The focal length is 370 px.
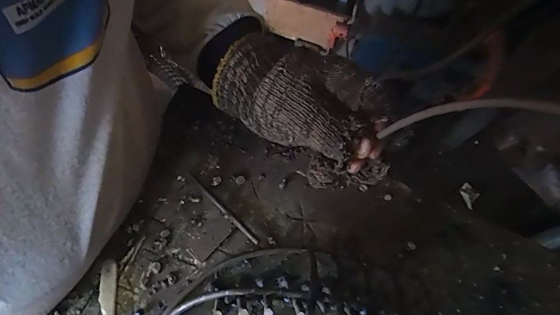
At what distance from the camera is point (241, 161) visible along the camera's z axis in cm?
33.9

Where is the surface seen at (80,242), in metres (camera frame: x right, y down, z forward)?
(-0.131, 0.056, 0.244)

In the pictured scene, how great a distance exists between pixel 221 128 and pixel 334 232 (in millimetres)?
140

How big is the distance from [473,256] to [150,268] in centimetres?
28.2

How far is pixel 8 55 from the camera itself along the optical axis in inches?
6.45

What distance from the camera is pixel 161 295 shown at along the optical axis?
304mm

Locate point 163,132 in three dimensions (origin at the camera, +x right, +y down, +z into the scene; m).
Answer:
(-0.106, -0.023, 0.336)

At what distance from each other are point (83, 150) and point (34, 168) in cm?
2.7

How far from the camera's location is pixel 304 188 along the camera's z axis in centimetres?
33.6

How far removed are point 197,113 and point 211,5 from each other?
0.10m

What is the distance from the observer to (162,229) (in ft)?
1.04

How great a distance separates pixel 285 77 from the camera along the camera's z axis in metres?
0.27

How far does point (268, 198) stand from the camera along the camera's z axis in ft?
1.09

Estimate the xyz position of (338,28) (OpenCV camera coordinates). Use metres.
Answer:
(0.166, -0.362, 1.044)

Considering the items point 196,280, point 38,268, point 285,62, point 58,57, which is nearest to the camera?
point 58,57

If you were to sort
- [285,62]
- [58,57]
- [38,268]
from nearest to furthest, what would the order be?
[58,57]
[38,268]
[285,62]

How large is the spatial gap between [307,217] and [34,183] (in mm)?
207

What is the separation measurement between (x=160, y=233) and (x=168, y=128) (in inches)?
3.70

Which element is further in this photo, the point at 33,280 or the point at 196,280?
the point at 196,280

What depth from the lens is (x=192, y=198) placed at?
1.076ft

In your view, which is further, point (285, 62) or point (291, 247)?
point (291, 247)

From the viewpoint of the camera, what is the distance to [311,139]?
10.26 inches

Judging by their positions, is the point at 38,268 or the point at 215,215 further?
the point at 215,215
